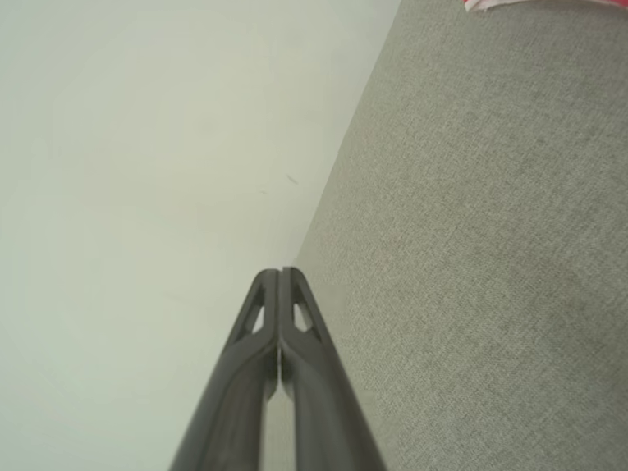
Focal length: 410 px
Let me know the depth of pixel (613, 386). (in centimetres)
13.7 cm
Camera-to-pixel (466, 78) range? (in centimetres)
26.8 cm
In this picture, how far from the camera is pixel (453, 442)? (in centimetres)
19.1 cm
